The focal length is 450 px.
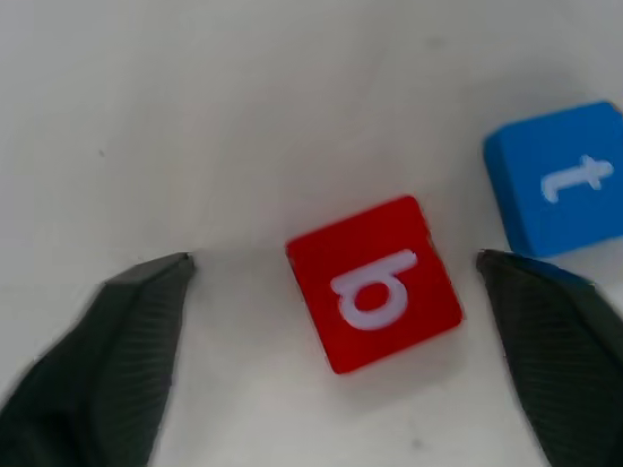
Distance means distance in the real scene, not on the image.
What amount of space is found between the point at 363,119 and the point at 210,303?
56mm

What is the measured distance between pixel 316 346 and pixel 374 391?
0.017 metres

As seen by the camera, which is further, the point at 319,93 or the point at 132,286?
the point at 319,93

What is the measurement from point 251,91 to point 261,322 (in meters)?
0.054

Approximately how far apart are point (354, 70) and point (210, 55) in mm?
34

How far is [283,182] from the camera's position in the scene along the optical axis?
0.105 metres

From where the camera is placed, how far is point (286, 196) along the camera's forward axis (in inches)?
4.13

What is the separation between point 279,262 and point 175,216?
0.086 feet

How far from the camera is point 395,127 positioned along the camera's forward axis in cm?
10.6

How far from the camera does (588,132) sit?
95mm

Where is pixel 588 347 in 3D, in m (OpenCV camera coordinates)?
(0.041, 0.017, 0.065)

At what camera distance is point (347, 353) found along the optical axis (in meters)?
0.092

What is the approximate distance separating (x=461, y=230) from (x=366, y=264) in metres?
0.028

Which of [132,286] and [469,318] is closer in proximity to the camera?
[132,286]

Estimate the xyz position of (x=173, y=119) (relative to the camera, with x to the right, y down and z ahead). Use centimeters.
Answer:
(-3.2, -2.7, 10.5)

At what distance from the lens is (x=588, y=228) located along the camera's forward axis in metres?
0.094

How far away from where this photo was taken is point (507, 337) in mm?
91

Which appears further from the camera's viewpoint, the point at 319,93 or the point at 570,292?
the point at 319,93

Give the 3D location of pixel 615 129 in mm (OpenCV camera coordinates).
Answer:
(67, -23, 96)

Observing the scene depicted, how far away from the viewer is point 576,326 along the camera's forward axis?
67mm

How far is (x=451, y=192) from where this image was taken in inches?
4.19
